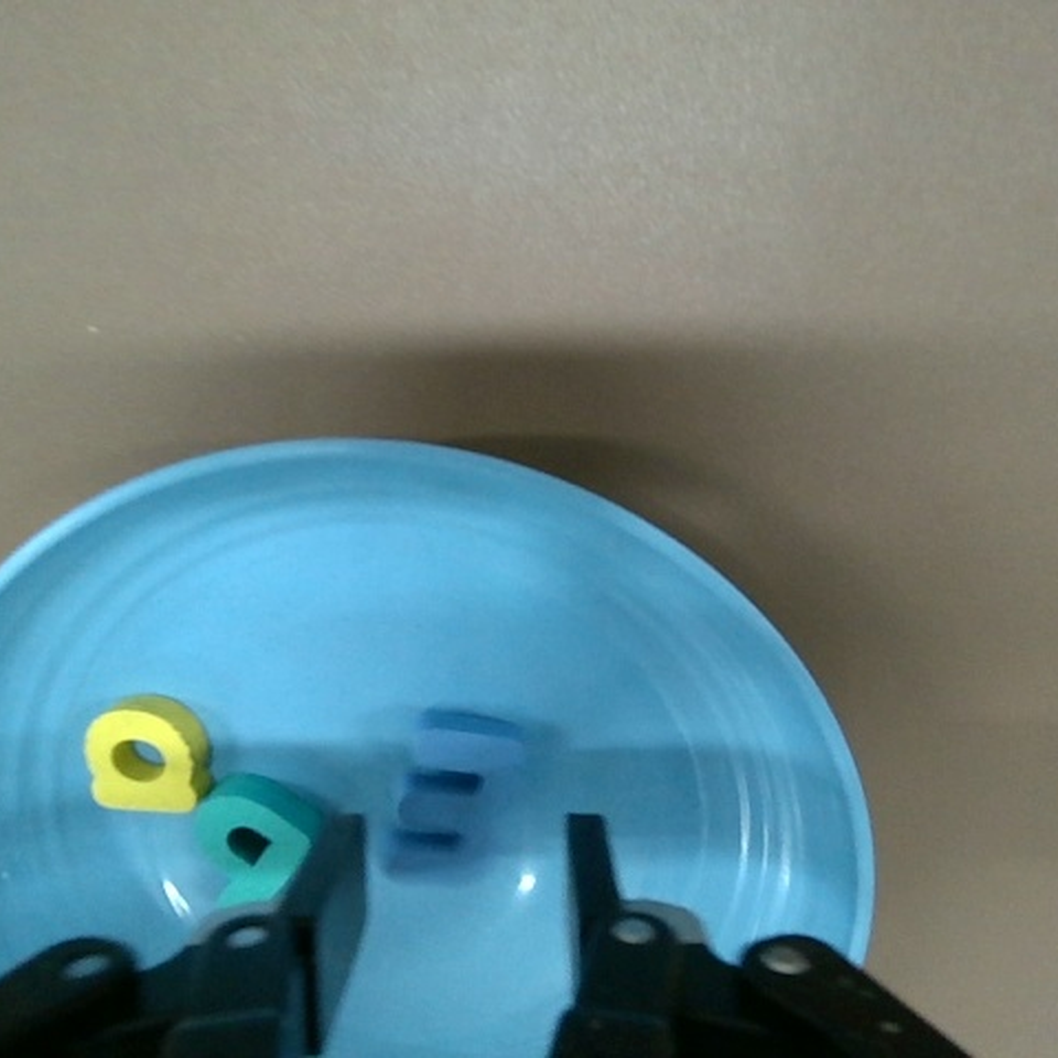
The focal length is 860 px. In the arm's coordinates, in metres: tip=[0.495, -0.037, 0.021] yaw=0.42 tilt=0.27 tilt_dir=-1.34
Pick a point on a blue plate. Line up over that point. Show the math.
Blue plate: pixel (316, 594)
Spot straight below the gripper: (472, 796)
Error right in the picture ≈ -0.030 m
Error up in the picture ≈ 0.045 m
Picture right, in the arm's axes = (cos(yaw), sin(yaw)) = (cos(0.42), sin(0.42)) = (0.913, 0.408)
Picture up, in the arm's axes = (-sin(yaw), cos(yaw)) = (-0.408, 0.913)
Move = error right × picture right + error up × picture up = -0.030 × (0.913, 0.408) + 0.045 × (-0.408, 0.913) = (-0.046, 0.029) m
Goal = tip + move = (0.495, -0.037) + (-0.046, 0.029) = (0.449, -0.008) m
Length of the move = √((-0.046)² + 0.029²) = 0.054 m
Lined up already (within 0.02 m)? 0.054 ≥ 0.02, so no
